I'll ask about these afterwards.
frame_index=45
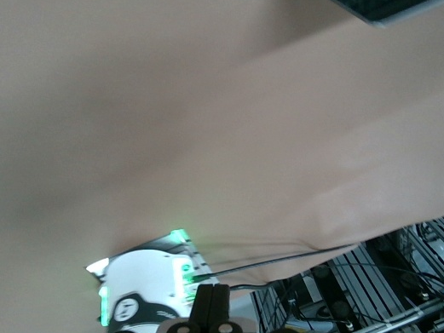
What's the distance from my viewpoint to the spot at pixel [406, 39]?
46cm.

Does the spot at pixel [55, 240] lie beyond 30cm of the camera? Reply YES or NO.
YES.

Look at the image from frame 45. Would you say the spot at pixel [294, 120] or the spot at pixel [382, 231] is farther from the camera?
The spot at pixel [382, 231].

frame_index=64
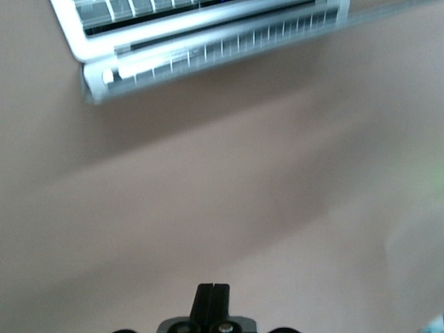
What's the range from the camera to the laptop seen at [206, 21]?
32cm.

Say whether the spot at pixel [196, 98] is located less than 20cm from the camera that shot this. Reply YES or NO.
NO.

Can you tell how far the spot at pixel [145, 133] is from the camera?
32cm.

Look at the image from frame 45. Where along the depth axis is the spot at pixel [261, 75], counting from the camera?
45cm.

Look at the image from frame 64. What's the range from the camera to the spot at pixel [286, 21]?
35cm.

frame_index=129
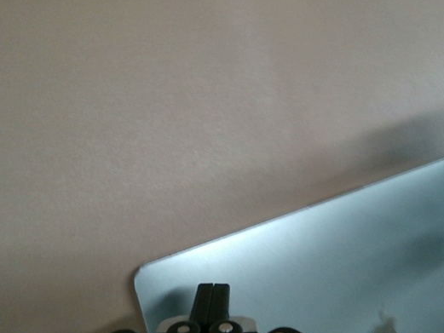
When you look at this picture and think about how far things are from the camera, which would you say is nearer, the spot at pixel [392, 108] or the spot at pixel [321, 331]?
The spot at pixel [321, 331].

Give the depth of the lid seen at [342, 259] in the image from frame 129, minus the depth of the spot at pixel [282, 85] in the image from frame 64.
-14cm.

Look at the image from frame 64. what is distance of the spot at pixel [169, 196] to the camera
35cm.

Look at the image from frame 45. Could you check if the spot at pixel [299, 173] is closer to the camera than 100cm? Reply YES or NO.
YES.

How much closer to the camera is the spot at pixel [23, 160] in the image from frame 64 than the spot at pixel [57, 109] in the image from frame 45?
13cm.

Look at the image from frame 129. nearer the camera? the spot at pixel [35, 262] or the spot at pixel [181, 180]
The spot at pixel [35, 262].

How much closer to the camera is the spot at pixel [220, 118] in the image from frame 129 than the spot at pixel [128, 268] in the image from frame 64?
13cm.

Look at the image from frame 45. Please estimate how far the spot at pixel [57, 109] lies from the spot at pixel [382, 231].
66cm.

